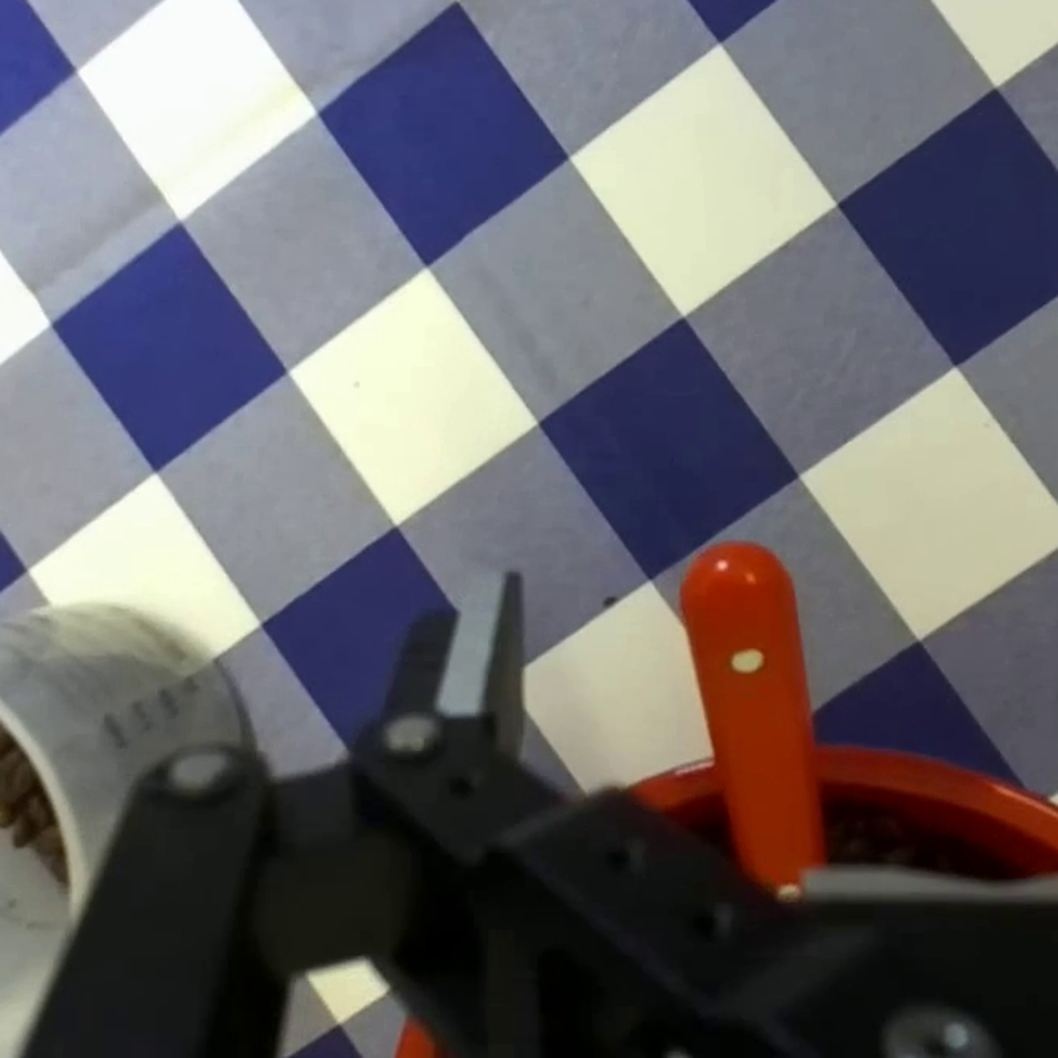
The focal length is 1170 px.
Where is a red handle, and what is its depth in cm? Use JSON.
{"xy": [740, 612], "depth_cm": 17.3}
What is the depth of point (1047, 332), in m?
0.247
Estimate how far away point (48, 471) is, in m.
0.277
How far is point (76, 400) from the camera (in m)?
0.276
